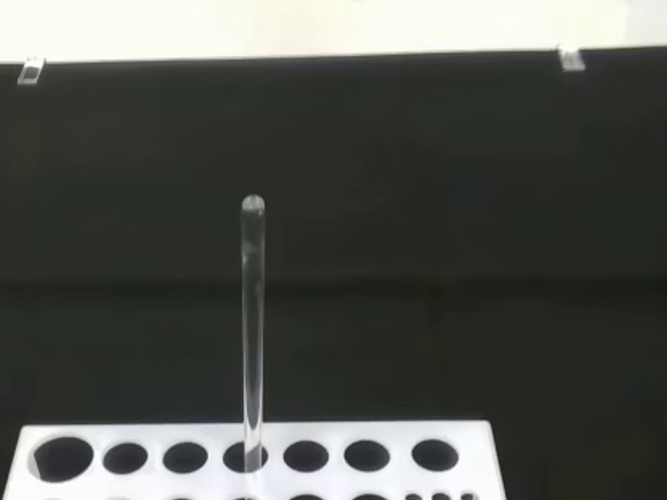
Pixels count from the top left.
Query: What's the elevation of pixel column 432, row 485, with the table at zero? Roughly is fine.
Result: roughly 9 centimetres
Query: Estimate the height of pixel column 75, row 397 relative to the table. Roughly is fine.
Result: roughly 0 centimetres
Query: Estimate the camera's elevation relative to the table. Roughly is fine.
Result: roughly 44 centimetres
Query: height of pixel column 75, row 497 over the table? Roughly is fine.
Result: roughly 9 centimetres
